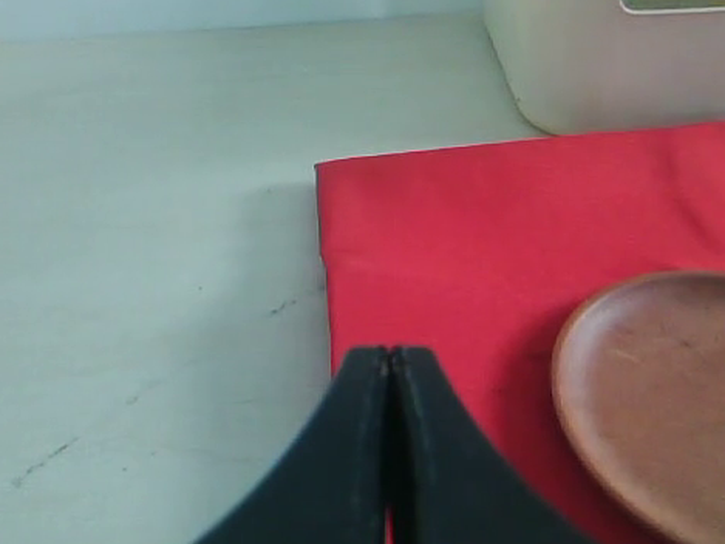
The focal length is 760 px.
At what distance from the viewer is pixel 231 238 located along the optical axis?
41.8 cm

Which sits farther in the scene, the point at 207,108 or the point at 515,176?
the point at 207,108

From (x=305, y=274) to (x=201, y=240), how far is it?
0.066 metres

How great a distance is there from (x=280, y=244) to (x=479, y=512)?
343 mm

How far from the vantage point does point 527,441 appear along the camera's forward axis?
0.985 feet

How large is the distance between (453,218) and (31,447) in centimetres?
21.9

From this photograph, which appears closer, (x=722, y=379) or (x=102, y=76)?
(x=722, y=379)

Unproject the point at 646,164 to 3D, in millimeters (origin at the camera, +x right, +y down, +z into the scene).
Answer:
(161, -61, 423)

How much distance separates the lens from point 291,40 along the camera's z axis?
608mm

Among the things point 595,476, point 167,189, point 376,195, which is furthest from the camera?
point 167,189

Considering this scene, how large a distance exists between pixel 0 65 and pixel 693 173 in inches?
20.00

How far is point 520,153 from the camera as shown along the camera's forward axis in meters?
0.431

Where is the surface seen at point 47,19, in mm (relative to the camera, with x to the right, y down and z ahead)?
(-255, -205, 612)

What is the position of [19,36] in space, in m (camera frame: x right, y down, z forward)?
(-0.280, -0.193, 0.620)

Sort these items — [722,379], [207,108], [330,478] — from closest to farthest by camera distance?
[330,478] < [722,379] < [207,108]

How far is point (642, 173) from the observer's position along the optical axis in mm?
418

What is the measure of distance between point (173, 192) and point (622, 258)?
0.840 ft

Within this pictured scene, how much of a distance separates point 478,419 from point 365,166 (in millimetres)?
177

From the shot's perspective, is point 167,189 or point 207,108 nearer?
point 167,189

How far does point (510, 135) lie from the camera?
0.484 meters

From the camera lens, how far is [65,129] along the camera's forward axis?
20.24 inches

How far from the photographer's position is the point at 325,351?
0.353 metres

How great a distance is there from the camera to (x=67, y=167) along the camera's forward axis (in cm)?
47.8
